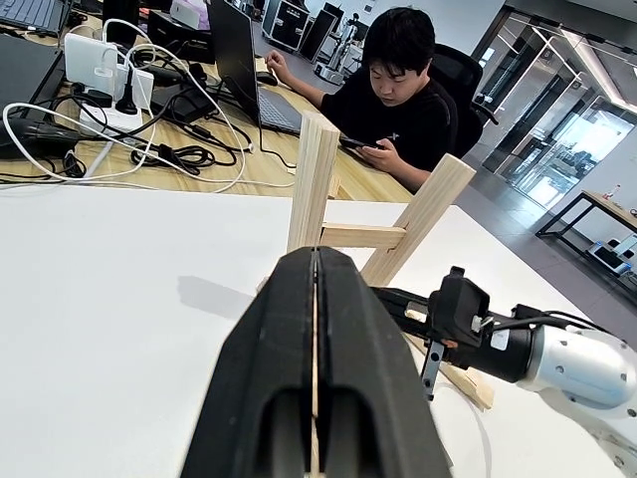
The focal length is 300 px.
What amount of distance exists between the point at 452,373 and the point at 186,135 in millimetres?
629

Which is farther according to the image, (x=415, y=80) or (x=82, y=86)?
(x=415, y=80)

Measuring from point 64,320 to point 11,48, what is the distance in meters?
0.614

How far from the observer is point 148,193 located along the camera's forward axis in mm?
432

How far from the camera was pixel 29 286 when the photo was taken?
273mm

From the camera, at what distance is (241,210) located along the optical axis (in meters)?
0.496

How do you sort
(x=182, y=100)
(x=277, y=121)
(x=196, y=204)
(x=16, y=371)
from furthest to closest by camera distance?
(x=277, y=121)
(x=182, y=100)
(x=196, y=204)
(x=16, y=371)

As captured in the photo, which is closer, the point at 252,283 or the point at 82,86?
the point at 252,283

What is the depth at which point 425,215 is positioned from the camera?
344 mm

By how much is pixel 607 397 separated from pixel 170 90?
2.794ft

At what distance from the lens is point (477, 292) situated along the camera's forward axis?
24.5 cm

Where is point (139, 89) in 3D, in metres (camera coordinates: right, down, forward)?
(-0.314, -0.280, 0.539)

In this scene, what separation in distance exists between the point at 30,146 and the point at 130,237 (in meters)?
0.189

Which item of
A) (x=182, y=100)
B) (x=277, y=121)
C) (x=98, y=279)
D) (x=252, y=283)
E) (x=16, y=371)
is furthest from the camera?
(x=277, y=121)

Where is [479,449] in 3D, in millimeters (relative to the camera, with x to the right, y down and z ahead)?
(189, 235, 351)

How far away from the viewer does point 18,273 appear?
277 mm

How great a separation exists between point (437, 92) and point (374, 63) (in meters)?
0.224

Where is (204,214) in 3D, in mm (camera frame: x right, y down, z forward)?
(-166, -48, 449)

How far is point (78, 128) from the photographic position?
1.594ft

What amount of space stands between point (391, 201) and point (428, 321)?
1.972ft

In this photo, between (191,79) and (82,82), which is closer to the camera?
(82,82)

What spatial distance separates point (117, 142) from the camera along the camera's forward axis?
45.9 cm

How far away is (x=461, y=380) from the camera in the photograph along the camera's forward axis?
0.396 metres
